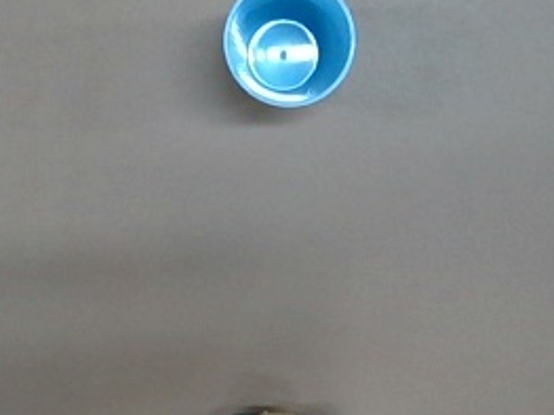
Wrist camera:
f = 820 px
The distance between the lens and the spot at pixel (x=365, y=329) is 25 inches.
Measured from the camera, the spot at pixel (x=338, y=127) is 25 inches away.
Ranking the spot at pixel (x=45, y=146) and the spot at pixel (x=346, y=49) by depth, the farther comes out as the spot at pixel (x=45, y=146).
The straight-line distance between the spot at pixel (x=346, y=49) and the spot at pixel (x=365, y=329) is 9 inches.
The distance between the lens and the spot at pixel (x=500, y=249) is 25 inches.
The depth at the spot at pixel (x=272, y=207) is 25 inches.
